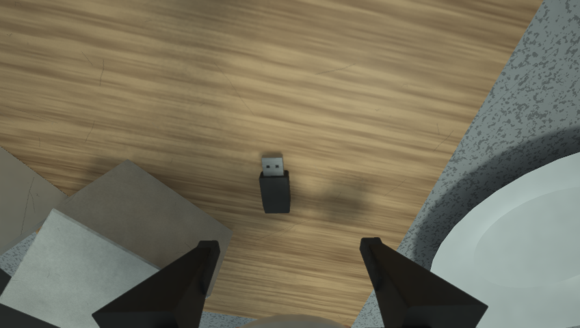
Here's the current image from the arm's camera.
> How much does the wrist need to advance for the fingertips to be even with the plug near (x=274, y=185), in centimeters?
2.4 centimetres along the approach axis.
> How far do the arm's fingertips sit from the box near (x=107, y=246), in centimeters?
Roughly 8.7 centimetres.
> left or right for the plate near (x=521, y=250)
The answer is right.
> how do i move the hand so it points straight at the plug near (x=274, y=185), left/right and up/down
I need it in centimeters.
Approximately 0.9 centimetres left and 2.3 centimetres up.
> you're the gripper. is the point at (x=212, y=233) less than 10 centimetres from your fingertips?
yes
